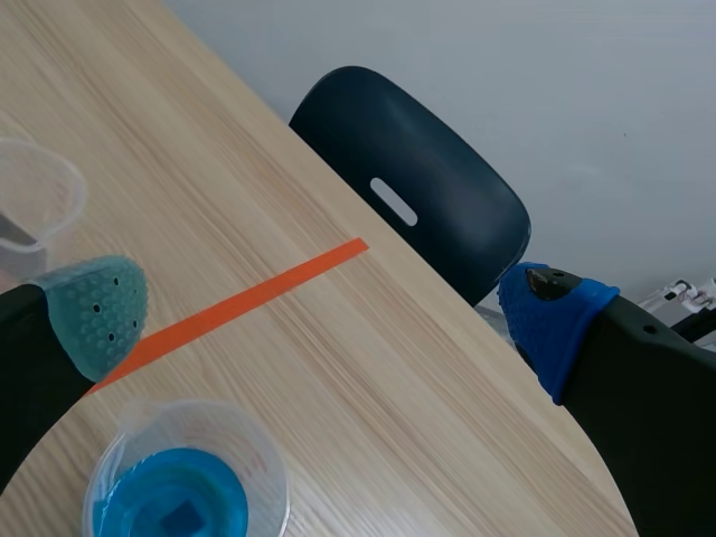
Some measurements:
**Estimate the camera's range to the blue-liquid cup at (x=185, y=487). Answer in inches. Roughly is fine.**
That's 10 in.

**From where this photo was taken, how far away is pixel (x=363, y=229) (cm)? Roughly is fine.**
Roughly 54 cm from the viewpoint.

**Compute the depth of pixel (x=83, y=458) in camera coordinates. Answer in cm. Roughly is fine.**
Somewhere near 26 cm.

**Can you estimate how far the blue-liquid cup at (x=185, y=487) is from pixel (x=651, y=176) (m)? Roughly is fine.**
About 1.36 m, straight-line.

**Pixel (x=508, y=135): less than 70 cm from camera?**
no

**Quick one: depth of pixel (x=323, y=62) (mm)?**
Around 1020 mm.

